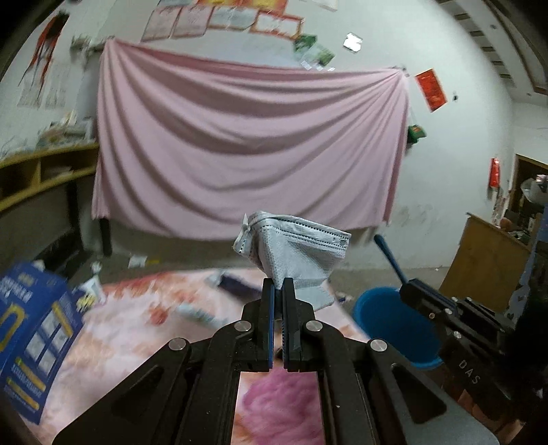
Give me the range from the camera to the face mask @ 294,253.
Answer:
136 mm
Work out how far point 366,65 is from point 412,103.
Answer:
444 mm
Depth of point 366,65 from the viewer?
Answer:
916 mm
